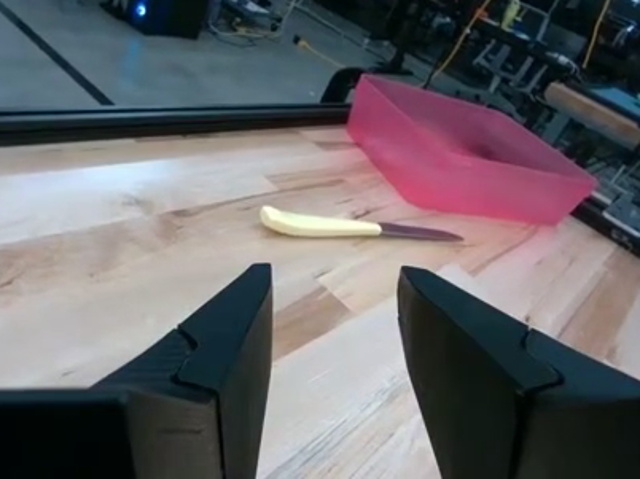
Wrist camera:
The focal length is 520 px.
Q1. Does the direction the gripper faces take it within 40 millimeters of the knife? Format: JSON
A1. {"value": false}

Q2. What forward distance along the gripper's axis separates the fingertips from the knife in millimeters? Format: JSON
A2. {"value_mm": 252}

